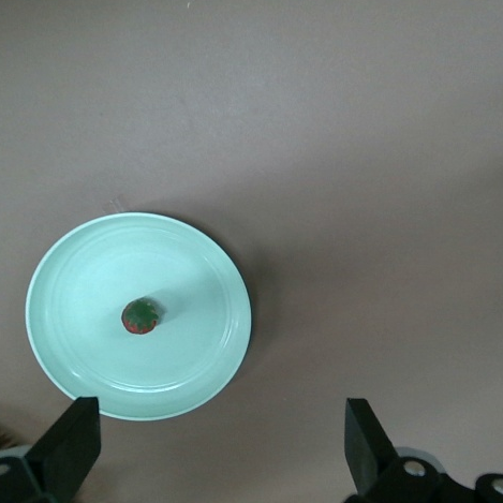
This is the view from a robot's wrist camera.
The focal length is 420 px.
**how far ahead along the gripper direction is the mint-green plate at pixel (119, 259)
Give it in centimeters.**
21.5

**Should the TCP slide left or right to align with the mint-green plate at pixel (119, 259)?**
left

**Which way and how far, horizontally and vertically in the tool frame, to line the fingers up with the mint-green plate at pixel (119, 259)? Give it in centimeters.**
left by 10.8, then up by 3.6

